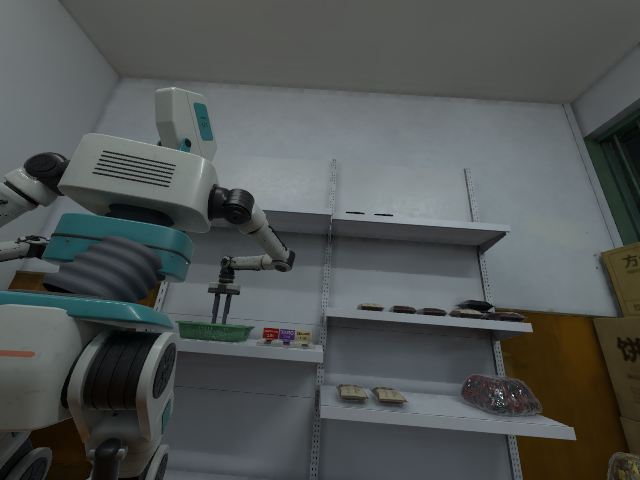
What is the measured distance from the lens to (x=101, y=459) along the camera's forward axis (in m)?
0.411

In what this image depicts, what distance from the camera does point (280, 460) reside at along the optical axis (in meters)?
1.083

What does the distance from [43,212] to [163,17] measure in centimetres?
149.0

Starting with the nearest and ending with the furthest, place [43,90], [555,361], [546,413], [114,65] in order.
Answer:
1. [546,413]
2. [555,361]
3. [43,90]
4. [114,65]

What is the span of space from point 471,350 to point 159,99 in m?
1.716

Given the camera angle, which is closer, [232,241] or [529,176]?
[232,241]

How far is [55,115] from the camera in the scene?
1.566 meters

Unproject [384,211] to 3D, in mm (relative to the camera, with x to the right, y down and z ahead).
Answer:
(409, -181, 1517)

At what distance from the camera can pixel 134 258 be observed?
52.0cm

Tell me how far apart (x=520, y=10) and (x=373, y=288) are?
1846 mm

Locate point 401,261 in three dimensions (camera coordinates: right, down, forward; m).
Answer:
(0.478, 0.126, 1.406)

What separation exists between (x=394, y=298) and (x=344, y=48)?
5.618 ft

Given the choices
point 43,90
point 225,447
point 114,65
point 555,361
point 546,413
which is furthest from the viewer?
point 114,65

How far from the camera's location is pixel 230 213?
28.19 inches

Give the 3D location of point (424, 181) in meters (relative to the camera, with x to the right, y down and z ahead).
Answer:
(0.696, -0.390, 1.596)

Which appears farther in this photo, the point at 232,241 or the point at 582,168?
the point at 582,168

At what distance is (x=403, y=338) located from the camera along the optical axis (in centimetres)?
126.2

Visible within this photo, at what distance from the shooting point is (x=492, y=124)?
185.7 cm

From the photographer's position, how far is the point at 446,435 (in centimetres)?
112.0

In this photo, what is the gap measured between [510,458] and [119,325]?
162.2 cm

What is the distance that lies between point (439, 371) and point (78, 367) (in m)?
1.369

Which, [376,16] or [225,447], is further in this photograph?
[376,16]

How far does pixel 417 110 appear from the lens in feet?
6.236
